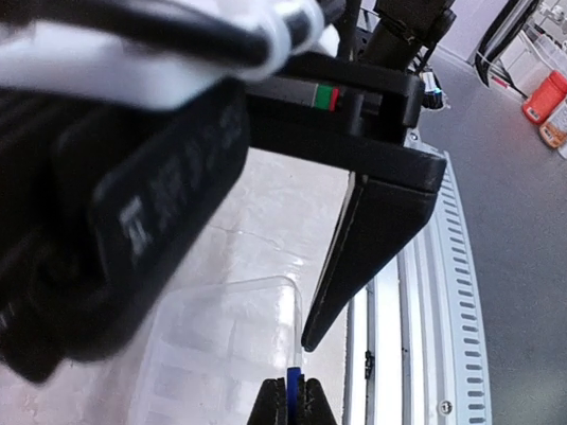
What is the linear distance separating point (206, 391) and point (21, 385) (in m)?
0.104

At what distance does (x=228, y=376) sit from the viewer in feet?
0.647

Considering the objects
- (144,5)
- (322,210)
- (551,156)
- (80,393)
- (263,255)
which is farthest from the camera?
(551,156)

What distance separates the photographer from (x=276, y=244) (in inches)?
10.22

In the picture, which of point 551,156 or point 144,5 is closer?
point 144,5

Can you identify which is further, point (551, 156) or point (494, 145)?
point (551, 156)

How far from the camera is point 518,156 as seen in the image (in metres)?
0.480

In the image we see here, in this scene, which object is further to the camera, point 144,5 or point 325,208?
point 325,208

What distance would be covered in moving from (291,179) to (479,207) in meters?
0.216

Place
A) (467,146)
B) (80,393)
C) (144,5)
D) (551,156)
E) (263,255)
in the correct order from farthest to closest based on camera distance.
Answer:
(551,156), (467,146), (263,255), (80,393), (144,5)

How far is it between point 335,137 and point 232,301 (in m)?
0.159

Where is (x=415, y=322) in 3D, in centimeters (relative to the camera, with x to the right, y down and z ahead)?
(9.9, 8.2, 26.0)

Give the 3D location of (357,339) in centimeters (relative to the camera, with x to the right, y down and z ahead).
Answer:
(5.0, 8.5, 23.8)

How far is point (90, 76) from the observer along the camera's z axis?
31 millimetres

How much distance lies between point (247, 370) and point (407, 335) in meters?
0.121

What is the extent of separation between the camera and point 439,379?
236mm

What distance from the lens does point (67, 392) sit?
0.160 meters

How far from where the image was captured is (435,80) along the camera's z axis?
1.606 feet

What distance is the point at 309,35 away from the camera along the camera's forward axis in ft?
0.164

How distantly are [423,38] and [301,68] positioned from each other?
0.361m

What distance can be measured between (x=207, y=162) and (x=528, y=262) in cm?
41.6

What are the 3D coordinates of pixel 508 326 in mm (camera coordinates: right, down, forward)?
(204, 104, 287)

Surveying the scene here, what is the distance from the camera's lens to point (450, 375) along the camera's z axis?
0.241m
